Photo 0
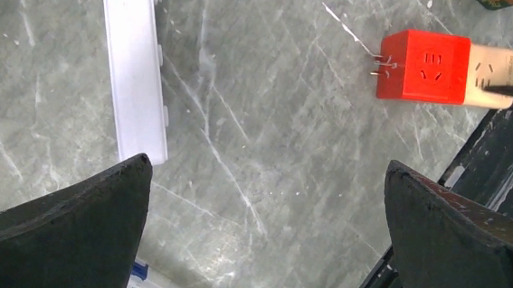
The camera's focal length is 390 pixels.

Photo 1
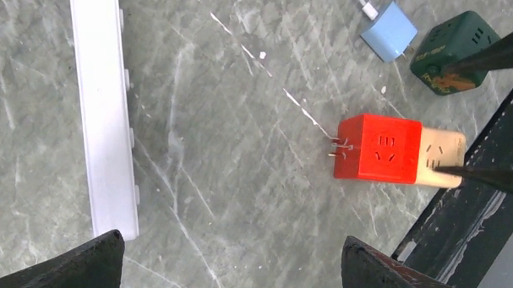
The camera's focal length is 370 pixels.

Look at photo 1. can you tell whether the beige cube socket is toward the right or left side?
right
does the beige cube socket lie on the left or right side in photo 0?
right
